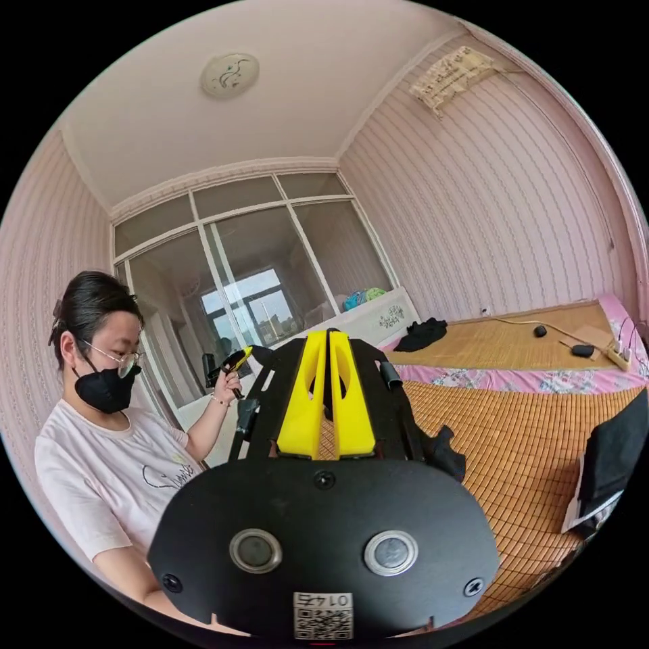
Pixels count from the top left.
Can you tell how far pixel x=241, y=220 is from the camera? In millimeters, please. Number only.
1492
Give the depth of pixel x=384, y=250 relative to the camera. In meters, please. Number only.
1.905
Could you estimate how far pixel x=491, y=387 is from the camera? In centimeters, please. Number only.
63.3
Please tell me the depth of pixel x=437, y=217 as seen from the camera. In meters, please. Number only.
1.290
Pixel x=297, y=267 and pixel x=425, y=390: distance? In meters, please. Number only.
1.454
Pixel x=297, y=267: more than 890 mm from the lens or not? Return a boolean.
true
